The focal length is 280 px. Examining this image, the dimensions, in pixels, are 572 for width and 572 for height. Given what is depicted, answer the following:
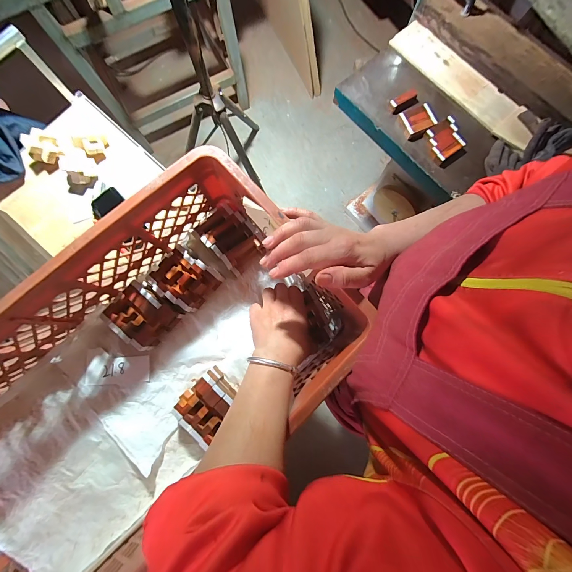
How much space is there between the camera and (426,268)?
270mm

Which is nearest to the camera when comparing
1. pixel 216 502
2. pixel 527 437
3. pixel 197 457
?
pixel 527 437

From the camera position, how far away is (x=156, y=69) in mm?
1674

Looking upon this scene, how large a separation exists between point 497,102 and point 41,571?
136.2 cm

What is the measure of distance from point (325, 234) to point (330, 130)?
1570 mm

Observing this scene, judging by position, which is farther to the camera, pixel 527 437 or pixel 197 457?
pixel 197 457

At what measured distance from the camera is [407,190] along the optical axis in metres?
0.969

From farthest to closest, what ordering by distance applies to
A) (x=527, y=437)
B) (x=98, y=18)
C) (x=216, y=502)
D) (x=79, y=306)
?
(x=98, y=18)
(x=79, y=306)
(x=216, y=502)
(x=527, y=437)

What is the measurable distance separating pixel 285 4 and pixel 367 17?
3.034ft

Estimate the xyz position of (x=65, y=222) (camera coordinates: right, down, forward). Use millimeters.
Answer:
(-574, -167, 723)

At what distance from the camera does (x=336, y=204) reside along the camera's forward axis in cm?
154.4

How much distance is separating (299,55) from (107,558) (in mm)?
1904

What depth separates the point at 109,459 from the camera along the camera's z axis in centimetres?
44.2

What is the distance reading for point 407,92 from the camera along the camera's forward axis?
74.9 cm

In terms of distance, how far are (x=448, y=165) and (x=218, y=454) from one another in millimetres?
824

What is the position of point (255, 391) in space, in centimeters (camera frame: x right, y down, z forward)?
(-3.4, 11.8, 31.0)

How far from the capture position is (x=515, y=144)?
0.737 m

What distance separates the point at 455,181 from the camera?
71.3 centimetres

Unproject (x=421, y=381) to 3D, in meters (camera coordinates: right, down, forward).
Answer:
(0.103, 0.072, 0.210)

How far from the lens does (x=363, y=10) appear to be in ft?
5.689

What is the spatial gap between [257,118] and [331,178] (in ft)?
1.863

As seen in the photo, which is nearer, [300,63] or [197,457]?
[197,457]
